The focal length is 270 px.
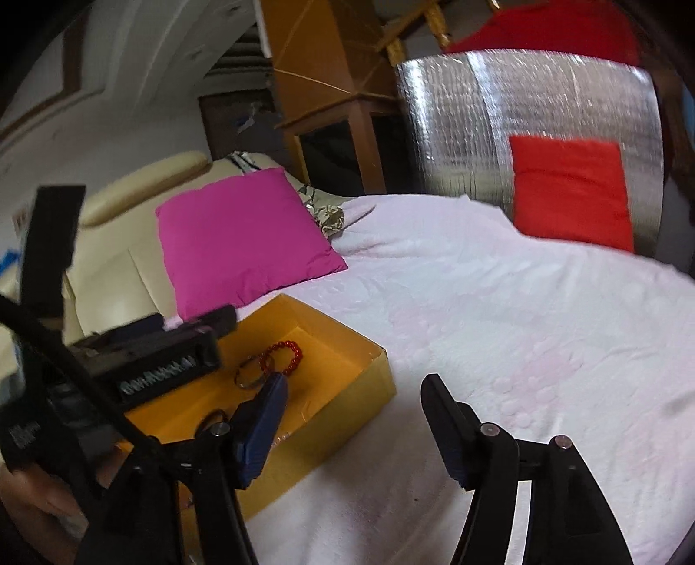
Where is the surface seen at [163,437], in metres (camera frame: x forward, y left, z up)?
(0.263, 0.255, -0.177)

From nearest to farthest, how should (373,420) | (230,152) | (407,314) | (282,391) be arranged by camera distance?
1. (282,391)
2. (373,420)
3. (407,314)
4. (230,152)

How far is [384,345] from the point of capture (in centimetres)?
33.1

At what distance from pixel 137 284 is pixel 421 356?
2.150 ft

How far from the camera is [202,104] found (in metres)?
2.938

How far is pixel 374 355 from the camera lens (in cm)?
24.3

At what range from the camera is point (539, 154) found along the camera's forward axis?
577mm

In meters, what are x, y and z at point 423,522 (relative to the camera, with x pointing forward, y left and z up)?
(0.146, -0.054, -0.160)

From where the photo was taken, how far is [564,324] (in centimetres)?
26.7

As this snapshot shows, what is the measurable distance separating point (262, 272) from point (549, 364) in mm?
510

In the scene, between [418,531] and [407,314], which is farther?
[407,314]

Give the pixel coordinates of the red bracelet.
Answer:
(282,356)

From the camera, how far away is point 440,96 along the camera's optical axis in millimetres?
705

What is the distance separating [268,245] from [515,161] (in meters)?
0.794

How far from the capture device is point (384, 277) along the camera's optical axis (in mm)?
496

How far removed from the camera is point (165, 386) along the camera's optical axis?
90 millimetres

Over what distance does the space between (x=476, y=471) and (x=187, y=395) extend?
0.361 m

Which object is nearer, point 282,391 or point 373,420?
point 282,391
